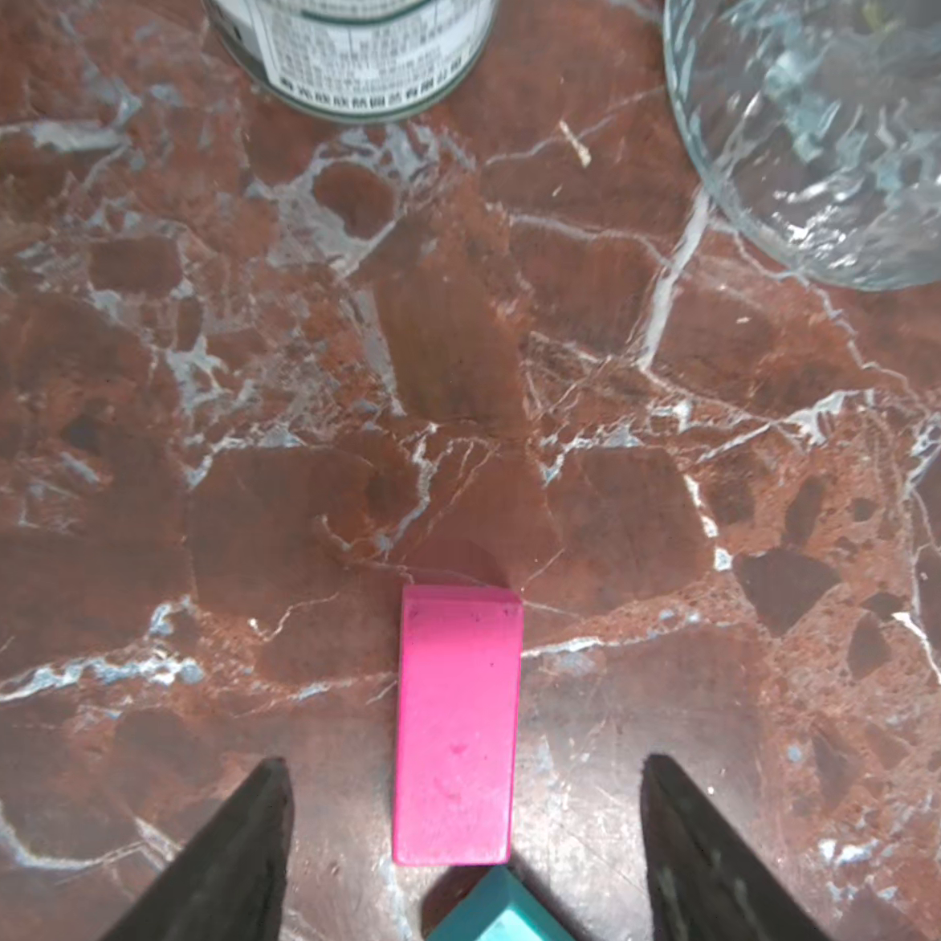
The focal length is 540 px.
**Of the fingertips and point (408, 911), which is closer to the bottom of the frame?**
point (408, 911)

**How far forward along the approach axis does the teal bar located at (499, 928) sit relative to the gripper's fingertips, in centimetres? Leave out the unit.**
0.9

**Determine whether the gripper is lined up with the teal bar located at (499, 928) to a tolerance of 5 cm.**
no

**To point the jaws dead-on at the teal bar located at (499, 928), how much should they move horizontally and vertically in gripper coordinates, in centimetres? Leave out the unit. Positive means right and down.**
(0.8, 6.3)

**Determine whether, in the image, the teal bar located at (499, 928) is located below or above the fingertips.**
below

